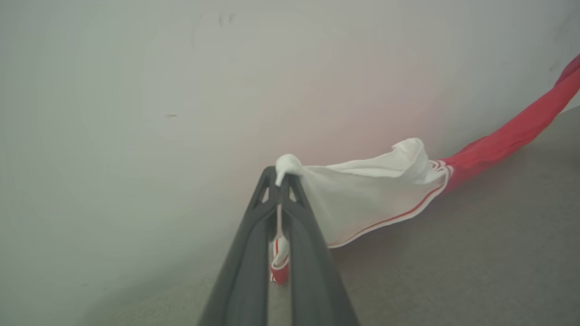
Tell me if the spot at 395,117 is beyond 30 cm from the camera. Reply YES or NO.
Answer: YES
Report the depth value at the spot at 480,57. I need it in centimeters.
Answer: 39.2 cm
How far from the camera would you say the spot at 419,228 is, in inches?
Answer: 10.4 in
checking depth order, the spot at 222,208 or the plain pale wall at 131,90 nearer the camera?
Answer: The plain pale wall at 131,90
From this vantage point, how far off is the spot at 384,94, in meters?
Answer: 0.377 m
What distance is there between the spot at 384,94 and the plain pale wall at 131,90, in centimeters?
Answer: 37.4 cm
